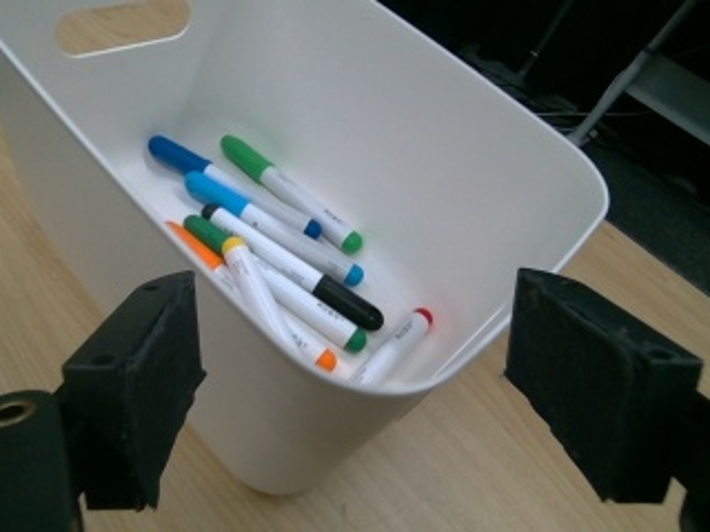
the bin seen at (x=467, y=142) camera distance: 26.2 cm.
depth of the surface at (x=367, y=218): 33.4 cm.
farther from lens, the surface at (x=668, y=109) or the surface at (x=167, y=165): The surface at (x=668, y=109).
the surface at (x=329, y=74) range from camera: 29.9 cm.
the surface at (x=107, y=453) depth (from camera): 6.3 cm.
